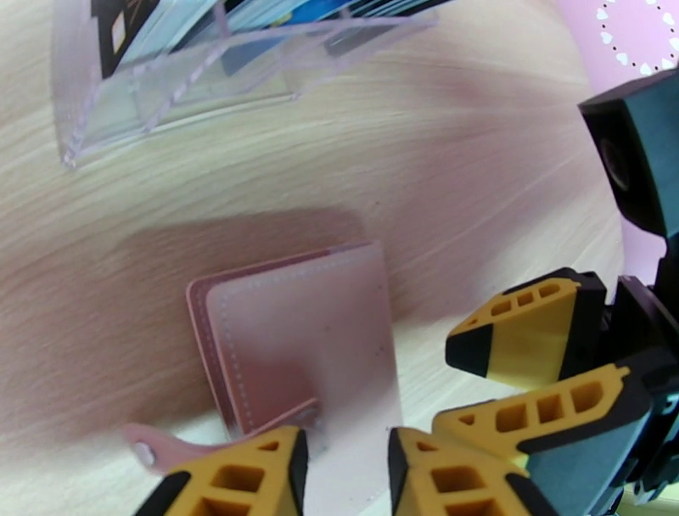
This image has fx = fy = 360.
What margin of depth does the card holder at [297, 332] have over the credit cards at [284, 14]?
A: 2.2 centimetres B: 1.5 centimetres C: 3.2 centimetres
C
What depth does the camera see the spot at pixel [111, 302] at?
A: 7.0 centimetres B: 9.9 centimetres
B
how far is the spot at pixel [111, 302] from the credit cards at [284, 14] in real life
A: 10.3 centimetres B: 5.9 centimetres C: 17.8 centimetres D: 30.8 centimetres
A
